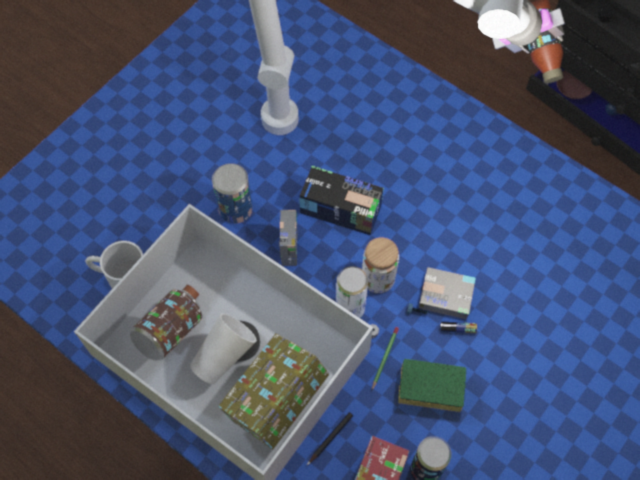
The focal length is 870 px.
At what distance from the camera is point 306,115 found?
5.865 ft

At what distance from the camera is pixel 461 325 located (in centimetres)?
156.6

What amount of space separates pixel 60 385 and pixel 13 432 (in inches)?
6.32

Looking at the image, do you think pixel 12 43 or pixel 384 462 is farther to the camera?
pixel 12 43

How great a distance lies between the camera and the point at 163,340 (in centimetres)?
144.0

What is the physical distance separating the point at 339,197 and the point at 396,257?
179mm

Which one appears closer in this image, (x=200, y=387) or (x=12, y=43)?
(x=200, y=387)

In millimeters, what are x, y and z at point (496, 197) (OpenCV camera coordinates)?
(345, -83, 1702)

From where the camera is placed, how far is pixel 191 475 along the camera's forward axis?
85.13 inches

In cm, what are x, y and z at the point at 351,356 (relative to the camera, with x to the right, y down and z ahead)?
(5.2, 19.2, 143.5)

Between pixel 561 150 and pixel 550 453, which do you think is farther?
pixel 561 150

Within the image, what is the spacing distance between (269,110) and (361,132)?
0.632 ft

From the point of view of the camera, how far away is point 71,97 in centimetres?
266.5

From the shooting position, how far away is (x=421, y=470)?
1376mm

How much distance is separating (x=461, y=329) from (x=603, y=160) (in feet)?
4.00

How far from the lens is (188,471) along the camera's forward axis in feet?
7.11

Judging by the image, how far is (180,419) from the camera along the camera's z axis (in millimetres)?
1471
